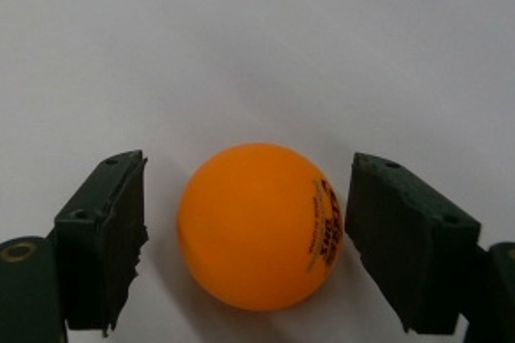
Question: For this image, determine the depth of the orange ball. Measure in cm. Roughly is fine.
Answer: 8cm

Question: Before the grasp: does the orange ball fit within a 2.4cm grip aperture? (yes/no)
Answer: no

